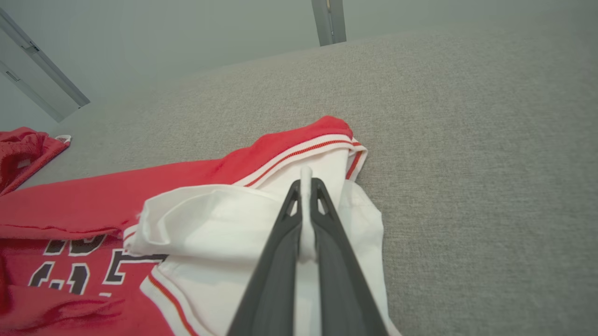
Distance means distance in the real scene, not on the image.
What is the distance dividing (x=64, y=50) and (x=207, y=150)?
921 mm

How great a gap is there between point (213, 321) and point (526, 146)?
22.1 centimetres

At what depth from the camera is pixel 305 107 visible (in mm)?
234

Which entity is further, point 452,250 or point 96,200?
point 96,200

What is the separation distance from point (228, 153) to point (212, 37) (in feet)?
1.947

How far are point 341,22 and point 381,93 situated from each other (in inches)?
19.08

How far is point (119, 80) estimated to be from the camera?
0.787 m

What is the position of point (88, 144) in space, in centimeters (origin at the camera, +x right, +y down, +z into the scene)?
(-30.5, -3.2, 32.3)

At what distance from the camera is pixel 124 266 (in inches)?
6.67

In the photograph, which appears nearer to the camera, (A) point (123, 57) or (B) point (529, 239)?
(B) point (529, 239)

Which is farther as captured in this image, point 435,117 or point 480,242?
point 435,117

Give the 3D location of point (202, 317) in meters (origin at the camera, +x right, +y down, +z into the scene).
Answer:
(-0.052, 0.082, 0.123)

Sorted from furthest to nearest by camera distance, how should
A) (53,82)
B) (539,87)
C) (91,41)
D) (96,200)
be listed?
(53,82) → (91,41) → (96,200) → (539,87)

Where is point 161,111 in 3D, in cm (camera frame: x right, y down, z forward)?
(-19.5, -7.9, 32.3)

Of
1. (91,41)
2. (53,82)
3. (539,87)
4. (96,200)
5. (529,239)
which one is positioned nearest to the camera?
(529,239)

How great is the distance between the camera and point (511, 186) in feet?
0.436

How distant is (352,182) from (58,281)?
0.251m

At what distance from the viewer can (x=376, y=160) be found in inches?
6.68

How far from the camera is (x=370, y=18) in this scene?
579mm

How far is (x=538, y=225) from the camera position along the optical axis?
117 millimetres

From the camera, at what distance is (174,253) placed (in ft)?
0.438

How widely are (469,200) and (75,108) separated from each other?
124.1 cm

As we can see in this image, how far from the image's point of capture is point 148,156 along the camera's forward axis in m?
0.253
